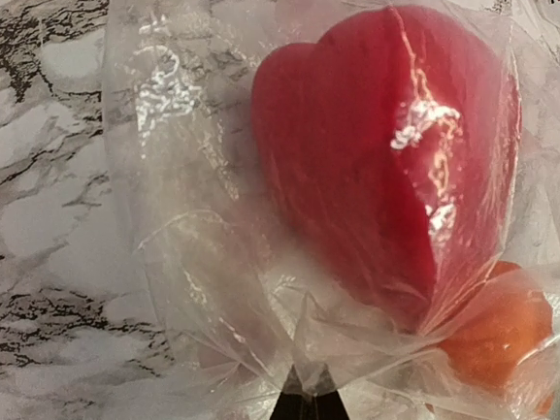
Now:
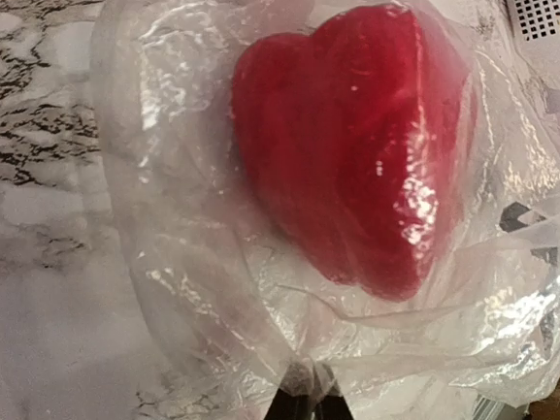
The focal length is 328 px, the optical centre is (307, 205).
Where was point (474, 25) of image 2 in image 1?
[489, 5]
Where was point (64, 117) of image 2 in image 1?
[39, 300]
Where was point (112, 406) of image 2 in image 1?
out of view
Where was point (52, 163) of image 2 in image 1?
[45, 341]
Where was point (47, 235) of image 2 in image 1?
[62, 397]
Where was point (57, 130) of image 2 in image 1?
[37, 313]
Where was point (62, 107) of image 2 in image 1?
[33, 290]
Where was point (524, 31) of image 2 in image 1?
out of view
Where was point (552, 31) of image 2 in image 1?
out of view
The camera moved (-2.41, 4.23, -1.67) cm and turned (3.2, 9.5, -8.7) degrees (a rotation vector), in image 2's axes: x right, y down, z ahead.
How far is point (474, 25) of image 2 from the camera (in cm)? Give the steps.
Same point in image 1: (489, 5)
Lens distortion: too large to triangulate
Depth ≈ 25.1 cm
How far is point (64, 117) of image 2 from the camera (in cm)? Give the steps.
Same point in image 1: (39, 300)
Lens distortion: too large to triangulate
Depth ≈ 7.1 cm
